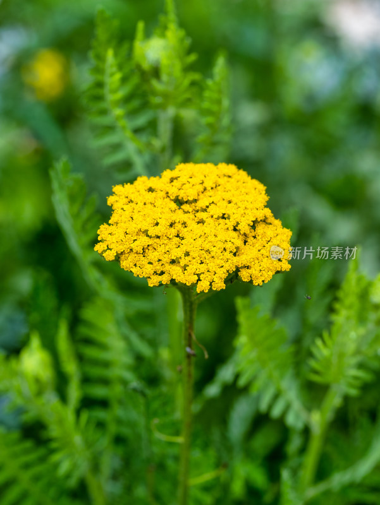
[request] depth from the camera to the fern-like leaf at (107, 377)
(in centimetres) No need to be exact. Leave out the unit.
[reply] 44
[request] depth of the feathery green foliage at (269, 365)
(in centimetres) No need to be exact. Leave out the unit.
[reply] 37
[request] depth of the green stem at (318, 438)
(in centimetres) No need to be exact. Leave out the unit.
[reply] 39
